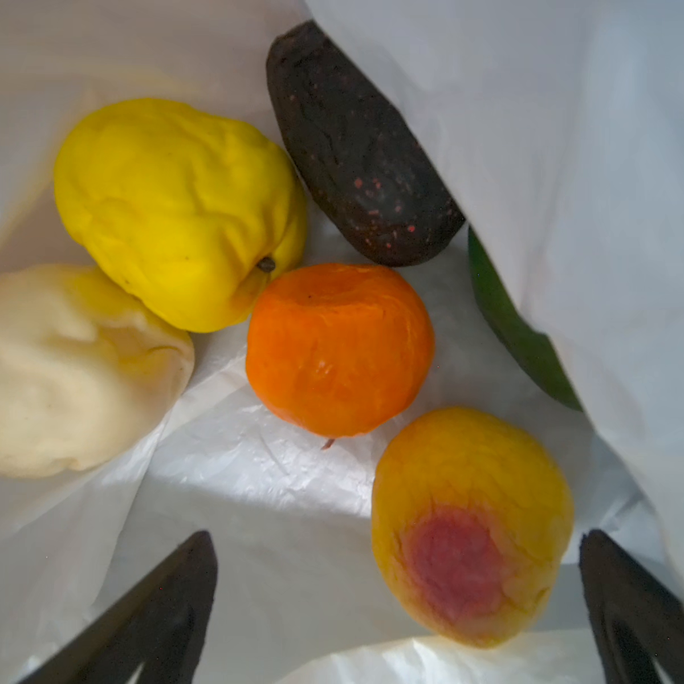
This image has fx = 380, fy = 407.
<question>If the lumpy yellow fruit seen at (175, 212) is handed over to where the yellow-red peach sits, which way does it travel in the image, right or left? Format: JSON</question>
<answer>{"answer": "right"}</answer>
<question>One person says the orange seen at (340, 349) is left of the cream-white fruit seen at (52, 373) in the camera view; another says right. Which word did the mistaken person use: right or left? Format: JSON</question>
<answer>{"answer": "left"}</answer>
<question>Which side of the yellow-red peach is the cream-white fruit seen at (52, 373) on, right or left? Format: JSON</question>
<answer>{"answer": "left"}</answer>
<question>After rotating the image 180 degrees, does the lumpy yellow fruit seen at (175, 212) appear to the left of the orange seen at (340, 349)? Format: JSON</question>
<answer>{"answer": "no"}</answer>
